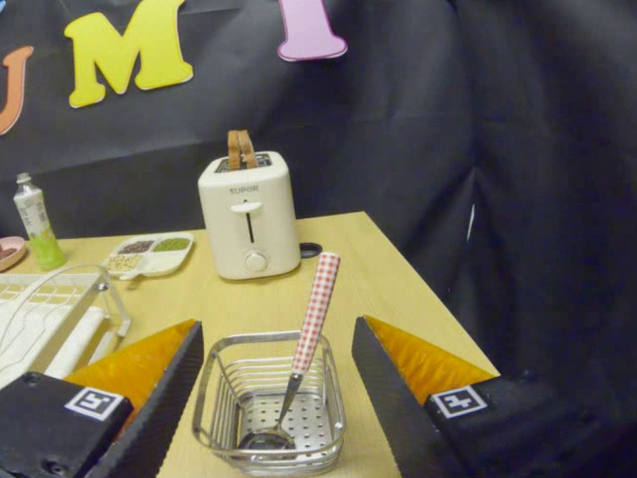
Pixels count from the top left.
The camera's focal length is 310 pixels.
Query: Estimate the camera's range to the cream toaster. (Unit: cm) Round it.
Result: 38
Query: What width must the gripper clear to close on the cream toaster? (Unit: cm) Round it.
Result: 11
